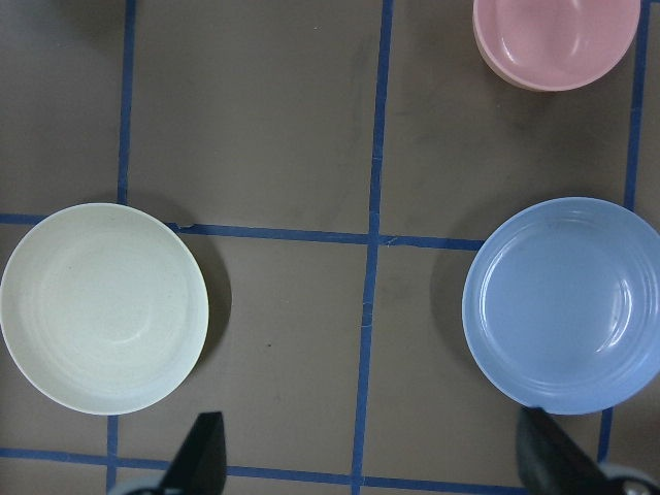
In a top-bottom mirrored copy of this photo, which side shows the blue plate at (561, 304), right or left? right
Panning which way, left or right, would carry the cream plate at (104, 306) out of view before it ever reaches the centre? right
